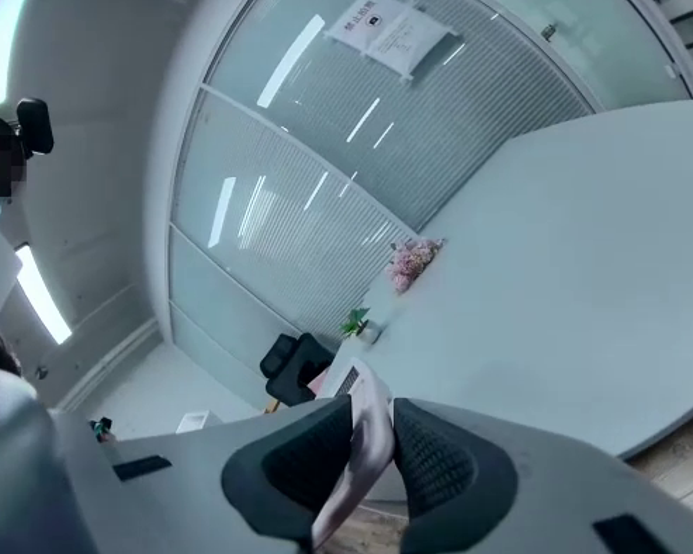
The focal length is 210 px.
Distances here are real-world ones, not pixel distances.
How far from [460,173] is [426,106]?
1.145ft

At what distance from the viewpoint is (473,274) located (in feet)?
1.057

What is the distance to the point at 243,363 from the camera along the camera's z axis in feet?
7.326

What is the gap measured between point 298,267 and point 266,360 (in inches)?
29.73

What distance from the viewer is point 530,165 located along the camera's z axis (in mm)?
365

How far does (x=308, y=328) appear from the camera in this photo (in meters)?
1.609

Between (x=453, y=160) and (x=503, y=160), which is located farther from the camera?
(x=453, y=160)

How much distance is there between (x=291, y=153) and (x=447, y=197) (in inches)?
33.50

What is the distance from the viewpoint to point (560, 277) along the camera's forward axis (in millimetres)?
155

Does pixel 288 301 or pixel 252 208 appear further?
pixel 288 301

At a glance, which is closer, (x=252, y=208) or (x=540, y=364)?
(x=540, y=364)

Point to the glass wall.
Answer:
[338,156]

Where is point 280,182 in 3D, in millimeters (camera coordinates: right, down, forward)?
(-387, -548, 1172)

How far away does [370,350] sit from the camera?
51.0 centimetres

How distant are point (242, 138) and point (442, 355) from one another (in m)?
1.491

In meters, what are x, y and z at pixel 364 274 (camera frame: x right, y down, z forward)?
(0.108, -0.013, 1.255)

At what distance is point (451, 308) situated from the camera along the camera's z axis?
12.40 inches

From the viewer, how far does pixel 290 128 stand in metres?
1.023
